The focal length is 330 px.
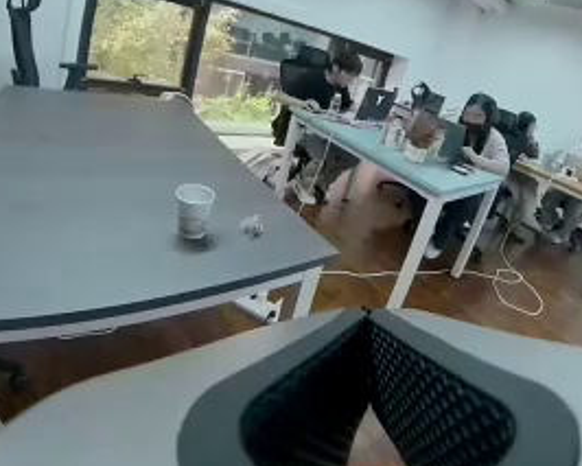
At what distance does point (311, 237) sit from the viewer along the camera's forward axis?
2.566 ft

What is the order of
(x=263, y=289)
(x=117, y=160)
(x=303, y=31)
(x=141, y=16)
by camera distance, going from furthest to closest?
1. (x=303, y=31)
2. (x=141, y=16)
3. (x=117, y=160)
4. (x=263, y=289)

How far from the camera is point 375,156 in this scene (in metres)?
1.512

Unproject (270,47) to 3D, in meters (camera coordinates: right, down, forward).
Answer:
(-0.261, -1.722, 2.823)

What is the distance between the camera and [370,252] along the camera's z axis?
2.178 m

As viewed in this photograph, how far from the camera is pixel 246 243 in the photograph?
0.713 meters

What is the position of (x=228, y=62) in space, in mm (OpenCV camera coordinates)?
(-615, -1482, 2730)

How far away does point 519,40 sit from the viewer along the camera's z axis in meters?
3.019

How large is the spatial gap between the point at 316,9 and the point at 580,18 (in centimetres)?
324.1

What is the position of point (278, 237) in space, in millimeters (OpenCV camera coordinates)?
(-27, 10, 755)

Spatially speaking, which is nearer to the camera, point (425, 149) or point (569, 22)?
point (425, 149)

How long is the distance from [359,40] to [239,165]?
2960 millimetres

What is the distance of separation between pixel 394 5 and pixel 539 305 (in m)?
3.425

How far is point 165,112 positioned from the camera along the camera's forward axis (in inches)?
51.98

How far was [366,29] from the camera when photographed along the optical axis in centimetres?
308.8

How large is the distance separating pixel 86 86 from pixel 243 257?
2423mm

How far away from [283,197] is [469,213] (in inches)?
54.16

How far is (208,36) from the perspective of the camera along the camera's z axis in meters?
2.488

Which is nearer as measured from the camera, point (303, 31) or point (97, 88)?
point (97, 88)

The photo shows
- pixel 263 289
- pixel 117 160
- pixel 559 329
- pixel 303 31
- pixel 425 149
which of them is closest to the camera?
pixel 263 289

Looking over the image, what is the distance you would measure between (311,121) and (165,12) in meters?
1.578

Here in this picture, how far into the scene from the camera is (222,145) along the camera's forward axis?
115.4 centimetres

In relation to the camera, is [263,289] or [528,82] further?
[528,82]
